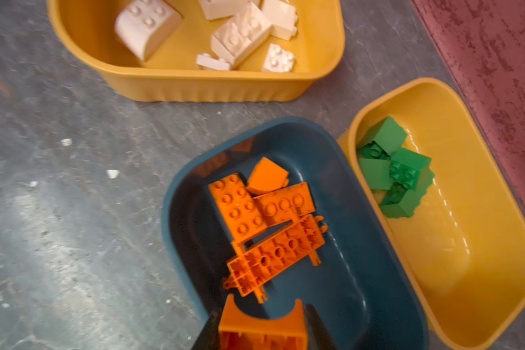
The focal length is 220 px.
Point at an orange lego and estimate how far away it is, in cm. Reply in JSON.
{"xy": [268, 177], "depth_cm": 21.5}
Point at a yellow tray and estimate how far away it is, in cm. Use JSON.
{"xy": [464, 244], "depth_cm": 29.4}
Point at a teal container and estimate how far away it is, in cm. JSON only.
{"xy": [359, 291], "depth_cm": 25.1}
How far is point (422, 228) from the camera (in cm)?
28.7
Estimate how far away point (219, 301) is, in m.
0.213
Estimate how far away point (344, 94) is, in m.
0.290
